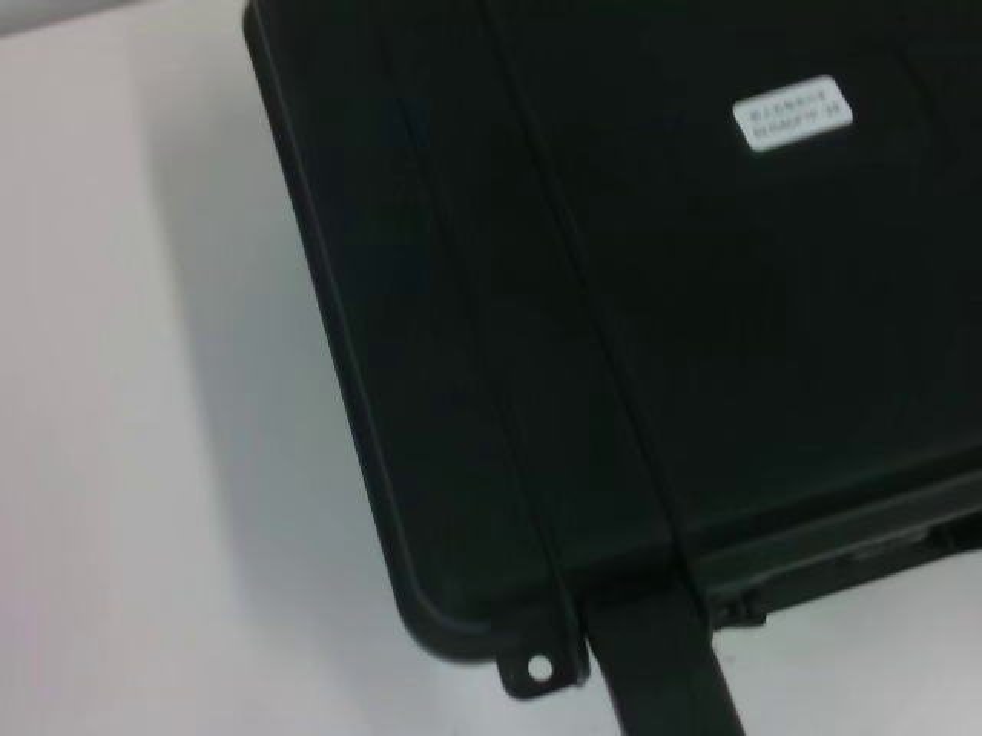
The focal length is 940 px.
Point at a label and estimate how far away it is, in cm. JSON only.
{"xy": [803, 111], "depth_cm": 24.9}
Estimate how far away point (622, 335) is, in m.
0.231
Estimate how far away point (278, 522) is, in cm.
33.0
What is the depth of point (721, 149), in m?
0.247
